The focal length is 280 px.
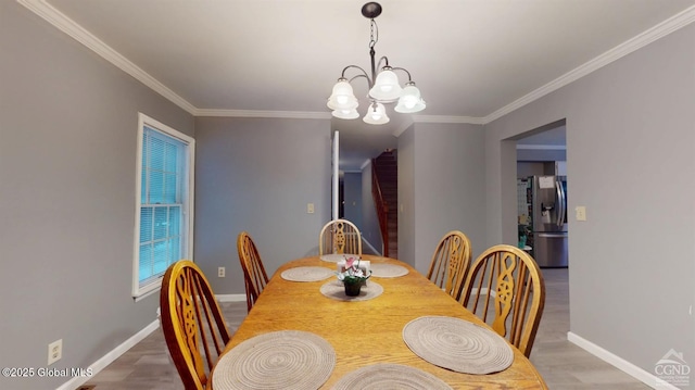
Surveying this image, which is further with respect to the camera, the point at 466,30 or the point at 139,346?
the point at 139,346

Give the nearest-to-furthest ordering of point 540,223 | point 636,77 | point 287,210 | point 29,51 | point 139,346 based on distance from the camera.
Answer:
point 29,51 → point 636,77 → point 139,346 → point 287,210 → point 540,223

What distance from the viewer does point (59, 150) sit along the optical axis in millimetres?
1630

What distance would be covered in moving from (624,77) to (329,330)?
8.43 feet

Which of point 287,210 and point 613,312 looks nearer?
point 613,312

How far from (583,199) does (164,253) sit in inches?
154

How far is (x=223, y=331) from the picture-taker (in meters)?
1.10

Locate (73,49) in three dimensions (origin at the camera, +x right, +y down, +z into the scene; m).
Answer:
(-1.71, -0.91, 1.73)

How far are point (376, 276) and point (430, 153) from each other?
2278 millimetres

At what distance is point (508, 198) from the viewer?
3.30 metres

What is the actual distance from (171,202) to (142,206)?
492 mm

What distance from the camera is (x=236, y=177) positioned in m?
3.31

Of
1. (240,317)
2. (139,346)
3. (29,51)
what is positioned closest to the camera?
(29,51)

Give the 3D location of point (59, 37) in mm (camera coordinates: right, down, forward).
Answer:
(-1698, -927, 1631)

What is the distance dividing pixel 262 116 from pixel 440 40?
2.23 m

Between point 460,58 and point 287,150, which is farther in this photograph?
point 287,150

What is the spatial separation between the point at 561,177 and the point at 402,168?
285 cm

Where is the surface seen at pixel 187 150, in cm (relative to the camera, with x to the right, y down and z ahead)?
(-184, -51, 318)

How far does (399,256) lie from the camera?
4270 millimetres

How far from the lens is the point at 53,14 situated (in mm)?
1562

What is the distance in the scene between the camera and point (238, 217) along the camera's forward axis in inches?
130

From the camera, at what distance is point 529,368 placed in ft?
2.53

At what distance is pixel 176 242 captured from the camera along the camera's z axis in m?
3.08
